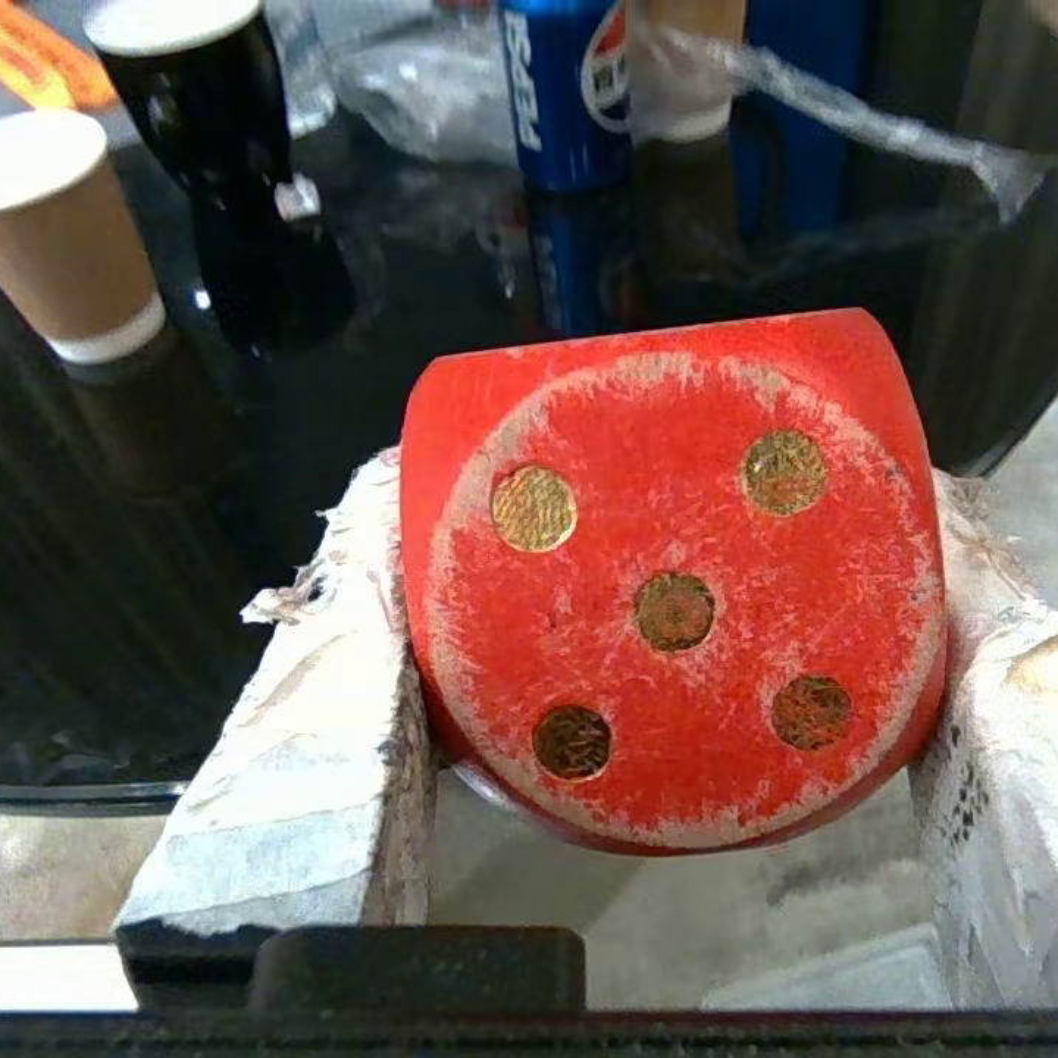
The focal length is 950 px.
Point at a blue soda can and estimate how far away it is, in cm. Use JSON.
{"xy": [554, 122], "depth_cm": 50.1}
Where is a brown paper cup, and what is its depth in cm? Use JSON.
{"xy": [19, 181], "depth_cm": 40.7}
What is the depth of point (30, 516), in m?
0.41
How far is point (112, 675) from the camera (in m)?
0.35
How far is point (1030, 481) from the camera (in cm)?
91.2
